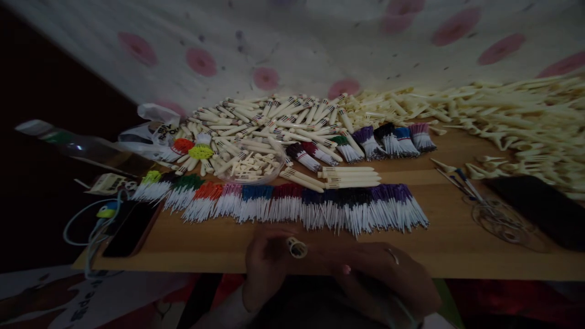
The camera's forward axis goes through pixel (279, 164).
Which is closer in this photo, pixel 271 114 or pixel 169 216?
pixel 169 216

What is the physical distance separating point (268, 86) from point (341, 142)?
0.32m

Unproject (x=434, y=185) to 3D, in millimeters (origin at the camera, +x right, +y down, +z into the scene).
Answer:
(330, 59, 307)

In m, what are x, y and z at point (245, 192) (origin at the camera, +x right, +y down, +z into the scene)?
(-0.082, 0.088, 0.355)

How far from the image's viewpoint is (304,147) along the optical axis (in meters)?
0.39

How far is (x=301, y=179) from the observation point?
1.132ft

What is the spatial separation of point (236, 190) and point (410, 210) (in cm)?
37.2

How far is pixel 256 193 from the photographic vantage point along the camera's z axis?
1.138 feet

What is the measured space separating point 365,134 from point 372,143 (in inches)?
1.40

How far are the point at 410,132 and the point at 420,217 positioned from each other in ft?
0.90

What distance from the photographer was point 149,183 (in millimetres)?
410

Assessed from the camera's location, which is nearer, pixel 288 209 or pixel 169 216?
pixel 288 209

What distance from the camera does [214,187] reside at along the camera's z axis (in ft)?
1.22

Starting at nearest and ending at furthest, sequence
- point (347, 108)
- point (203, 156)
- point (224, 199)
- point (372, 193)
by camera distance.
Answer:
point (372, 193) < point (224, 199) < point (203, 156) < point (347, 108)

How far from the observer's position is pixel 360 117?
0.43m

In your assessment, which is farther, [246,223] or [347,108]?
[347,108]

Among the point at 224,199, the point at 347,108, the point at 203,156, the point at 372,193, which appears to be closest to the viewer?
the point at 372,193

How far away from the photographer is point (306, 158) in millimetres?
361

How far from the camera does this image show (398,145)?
0.34 metres

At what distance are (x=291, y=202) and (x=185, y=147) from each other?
14.84 inches

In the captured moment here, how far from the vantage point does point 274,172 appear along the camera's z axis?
1.209 ft

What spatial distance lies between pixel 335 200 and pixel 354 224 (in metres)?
0.07

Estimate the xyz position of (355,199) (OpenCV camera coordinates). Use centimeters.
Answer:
(15.8, 9.4, 30.0)
